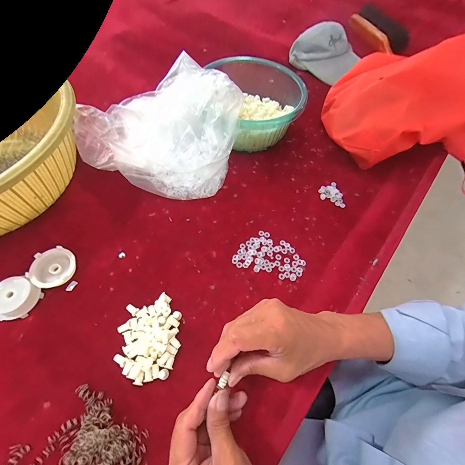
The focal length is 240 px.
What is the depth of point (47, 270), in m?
0.34
